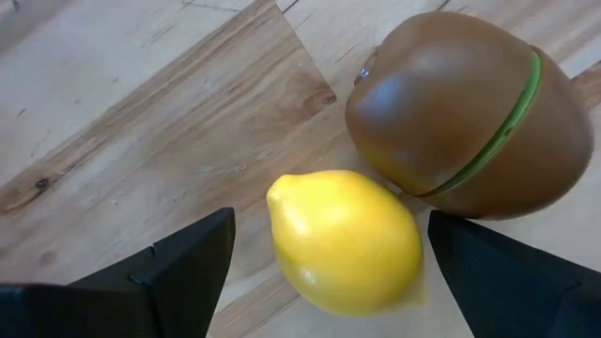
Which border of the frame, left or right, lies nearest the brown kiwi?
Answer: right
Pick the item nearer the photo's left edge: the brown kiwi or the yellow lemon?
Answer: the yellow lemon
